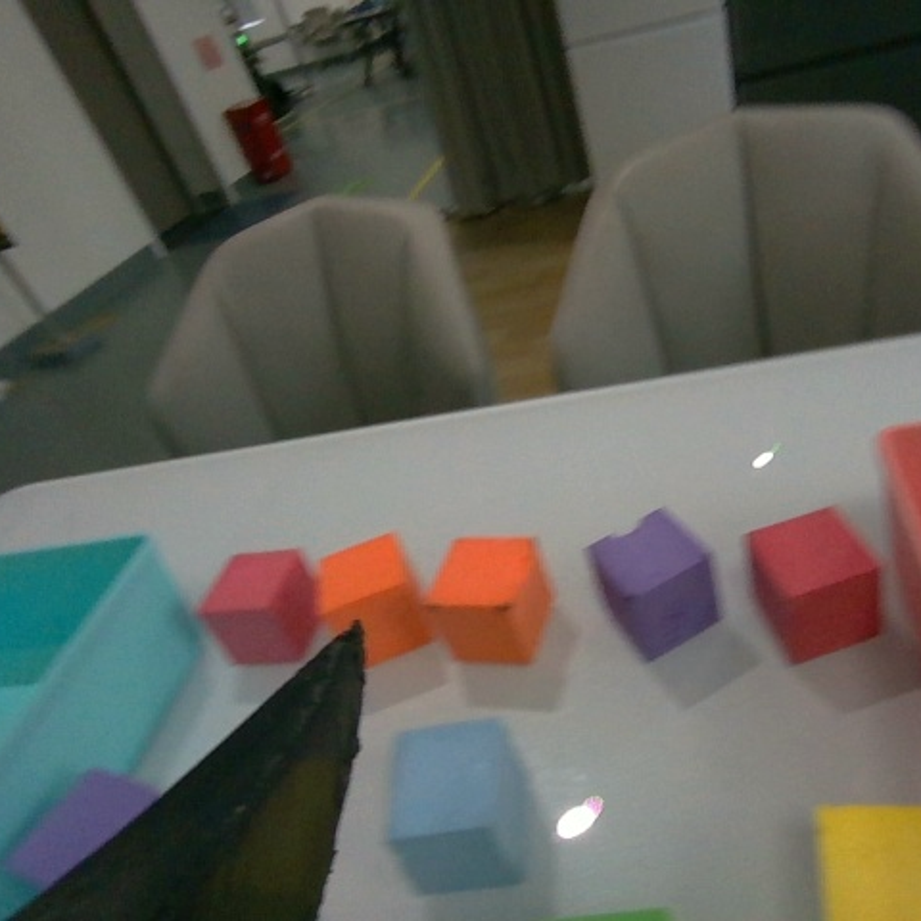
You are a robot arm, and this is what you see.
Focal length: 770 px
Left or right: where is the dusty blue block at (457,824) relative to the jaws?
Left.
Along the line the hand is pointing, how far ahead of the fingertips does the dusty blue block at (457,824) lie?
About 155 millimeters.
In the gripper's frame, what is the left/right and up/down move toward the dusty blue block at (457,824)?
58 millimeters left, 261 millimeters down.
